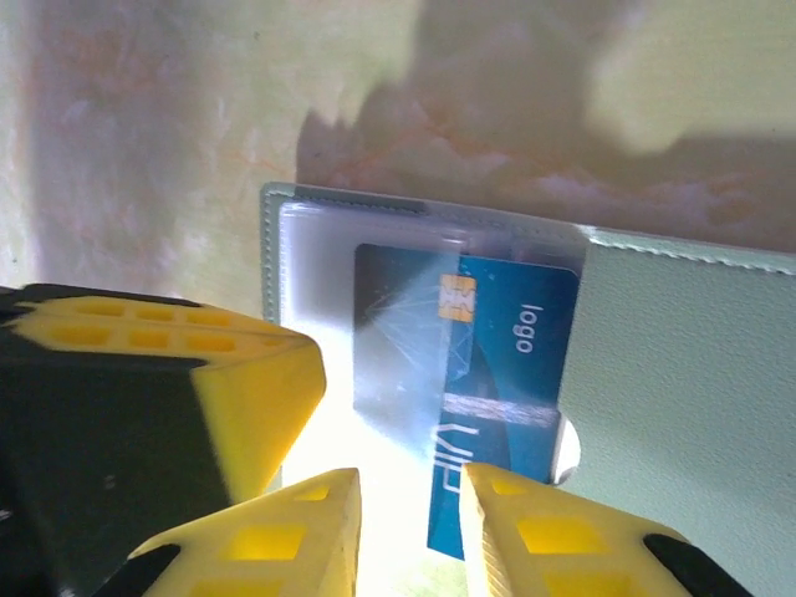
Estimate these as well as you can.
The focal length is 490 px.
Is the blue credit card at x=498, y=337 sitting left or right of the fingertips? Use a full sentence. Relative to the end effector, the blue credit card at x=498, y=337 falls on the right.
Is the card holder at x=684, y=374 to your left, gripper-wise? No.
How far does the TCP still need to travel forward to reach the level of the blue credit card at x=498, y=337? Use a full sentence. Ignoring sideways offset, the blue credit card at x=498, y=337 is ahead of the fingertips along the gripper's axis by 3.2 cm.
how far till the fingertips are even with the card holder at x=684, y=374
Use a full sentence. The gripper's remaining advance to be level with the card holder at x=684, y=374 is 1.2 cm.
